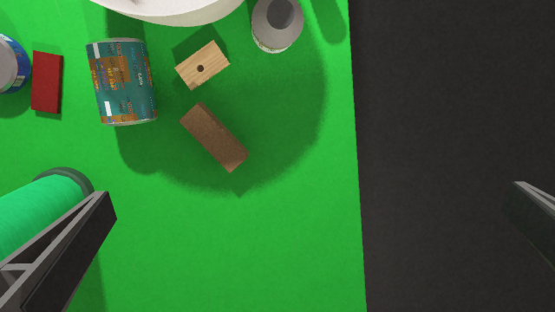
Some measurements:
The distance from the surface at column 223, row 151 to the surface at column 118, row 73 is 16.9 cm.
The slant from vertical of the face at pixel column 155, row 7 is 90°.
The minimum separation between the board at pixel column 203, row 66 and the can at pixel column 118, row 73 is 3.3 cm.
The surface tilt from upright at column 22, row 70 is 0°.
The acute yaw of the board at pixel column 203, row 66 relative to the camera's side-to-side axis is 34°.
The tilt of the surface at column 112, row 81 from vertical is 90°.
